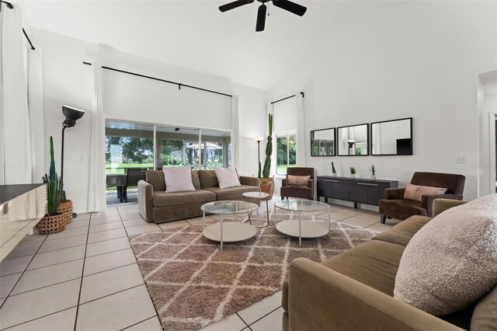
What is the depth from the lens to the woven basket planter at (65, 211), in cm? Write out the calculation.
Edges: (66, 199), (68, 224)
Physical size parallel to the image plane ~ 38.6 cm
Size in the image = sqrt((68 - 66)**2 + (224 - 199)**2) = 25 px
Focal length ~ 210 px
Distance = focal length * physical size / size in the image = 210 * 38.6 / 25 = 324.2 cm
